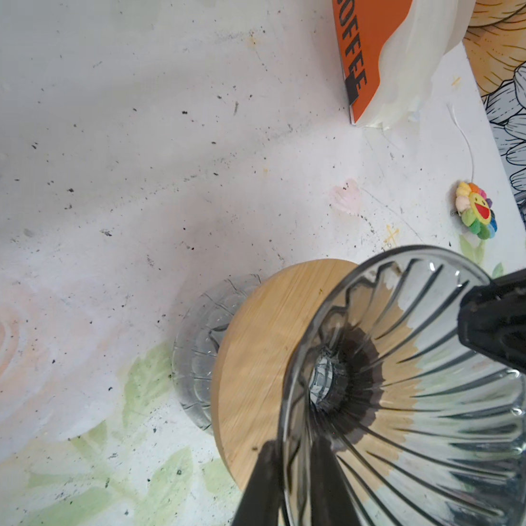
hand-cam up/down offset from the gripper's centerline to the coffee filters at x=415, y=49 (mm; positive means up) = +123
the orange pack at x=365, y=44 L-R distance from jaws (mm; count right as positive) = +64
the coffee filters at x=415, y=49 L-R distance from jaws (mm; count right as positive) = +99
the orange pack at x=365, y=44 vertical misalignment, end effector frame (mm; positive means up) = +130
